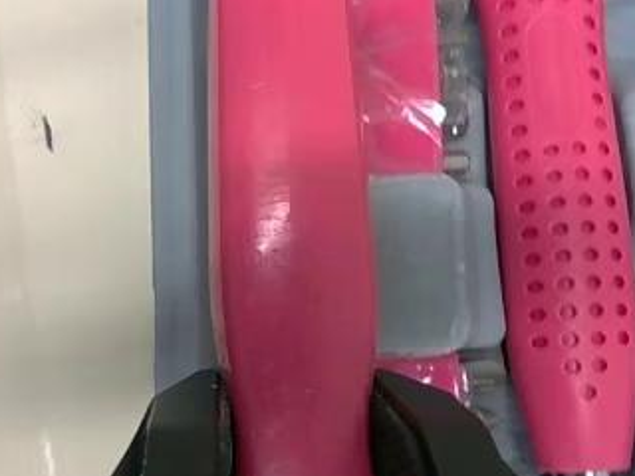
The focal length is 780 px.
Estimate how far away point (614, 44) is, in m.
0.138
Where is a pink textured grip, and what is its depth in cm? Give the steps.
Location: (568, 266)
Edge pixels: (496, 192), (622, 180)
Size in the image = √((622 - 496)² + (192 - 180)²) = 127 px
Actual size ≈ 2.0 cm
Depth = focal length × actual size / size in the image = 780 × 2.0 / 127 = 12.3 cm
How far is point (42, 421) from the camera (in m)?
0.159
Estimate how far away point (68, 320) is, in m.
0.159
